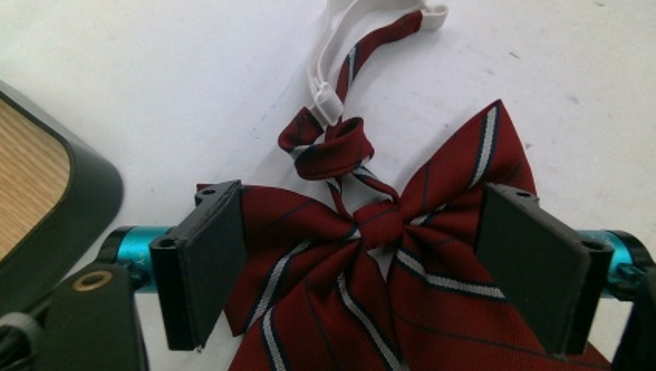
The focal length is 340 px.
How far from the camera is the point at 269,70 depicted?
154 mm

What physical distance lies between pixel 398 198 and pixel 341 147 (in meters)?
0.03

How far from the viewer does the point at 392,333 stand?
0.12 metres

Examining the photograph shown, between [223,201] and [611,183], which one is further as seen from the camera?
[611,183]

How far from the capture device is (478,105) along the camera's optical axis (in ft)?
0.48

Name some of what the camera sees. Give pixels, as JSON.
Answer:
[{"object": "red bow tie", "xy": [387, 262]}]

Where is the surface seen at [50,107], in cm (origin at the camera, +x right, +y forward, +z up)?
(-12.6, 15.2, 3.5)

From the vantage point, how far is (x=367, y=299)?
120 millimetres

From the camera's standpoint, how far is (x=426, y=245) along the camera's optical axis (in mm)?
121

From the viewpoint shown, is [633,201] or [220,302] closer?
[220,302]

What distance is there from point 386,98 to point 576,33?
0.10m

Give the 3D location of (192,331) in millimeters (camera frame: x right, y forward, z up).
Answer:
(-26, 66, -29)

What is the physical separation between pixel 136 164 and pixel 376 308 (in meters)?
0.12

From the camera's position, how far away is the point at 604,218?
0.442ft

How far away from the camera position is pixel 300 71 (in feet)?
0.51

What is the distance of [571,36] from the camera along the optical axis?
0.15 metres

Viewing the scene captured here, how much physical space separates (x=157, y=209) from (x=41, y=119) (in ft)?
0.17

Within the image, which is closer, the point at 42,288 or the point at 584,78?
the point at 42,288
